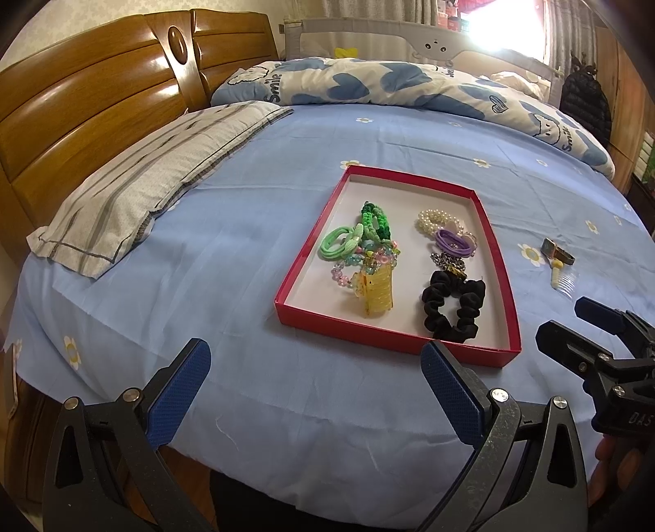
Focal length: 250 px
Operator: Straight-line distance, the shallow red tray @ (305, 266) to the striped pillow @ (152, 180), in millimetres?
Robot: Close to 331 mm.
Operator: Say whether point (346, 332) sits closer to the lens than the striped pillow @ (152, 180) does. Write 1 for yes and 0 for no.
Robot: 1
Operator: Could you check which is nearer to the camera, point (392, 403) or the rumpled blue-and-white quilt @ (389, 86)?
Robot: Point (392, 403) is nearer.
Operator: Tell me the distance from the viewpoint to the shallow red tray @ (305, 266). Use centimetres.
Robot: Estimated at 25.3 cm.
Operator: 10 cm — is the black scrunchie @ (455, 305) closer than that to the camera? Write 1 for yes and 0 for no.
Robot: 0
